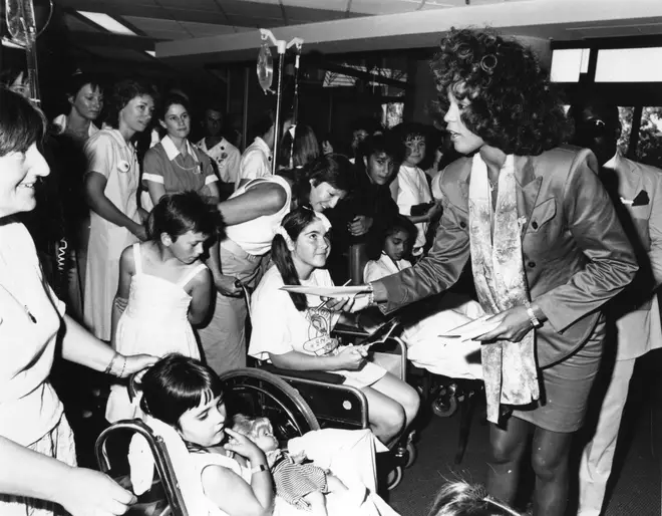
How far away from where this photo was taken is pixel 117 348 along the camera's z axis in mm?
2775

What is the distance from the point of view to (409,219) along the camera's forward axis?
14.8 feet

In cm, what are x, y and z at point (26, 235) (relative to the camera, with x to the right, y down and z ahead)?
(-70, -5, 140)

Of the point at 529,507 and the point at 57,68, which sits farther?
the point at 57,68

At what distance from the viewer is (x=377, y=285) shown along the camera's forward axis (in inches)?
81.7

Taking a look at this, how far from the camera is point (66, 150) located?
3564mm

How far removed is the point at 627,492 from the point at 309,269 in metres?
1.94

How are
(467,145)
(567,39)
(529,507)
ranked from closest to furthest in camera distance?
(467,145) → (529,507) → (567,39)

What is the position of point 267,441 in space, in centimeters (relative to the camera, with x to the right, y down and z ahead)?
(-24, 68, 226)

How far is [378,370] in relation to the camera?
2900mm

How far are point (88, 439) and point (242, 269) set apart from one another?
1.18 m

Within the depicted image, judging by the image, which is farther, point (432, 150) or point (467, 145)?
point (432, 150)

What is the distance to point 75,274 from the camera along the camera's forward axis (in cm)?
341

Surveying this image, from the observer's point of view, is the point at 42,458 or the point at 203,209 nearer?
the point at 42,458

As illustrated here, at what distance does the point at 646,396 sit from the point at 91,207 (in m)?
3.96

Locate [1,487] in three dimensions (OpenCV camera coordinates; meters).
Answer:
(-0.56, 0.39, 1.04)

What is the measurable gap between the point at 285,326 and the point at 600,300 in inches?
55.9

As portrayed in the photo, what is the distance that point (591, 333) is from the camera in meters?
1.87

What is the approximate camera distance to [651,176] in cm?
232

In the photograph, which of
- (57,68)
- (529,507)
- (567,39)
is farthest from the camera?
(567,39)

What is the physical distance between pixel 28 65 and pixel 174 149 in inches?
64.6

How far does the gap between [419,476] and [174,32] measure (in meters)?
8.73

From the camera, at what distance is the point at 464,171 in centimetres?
200
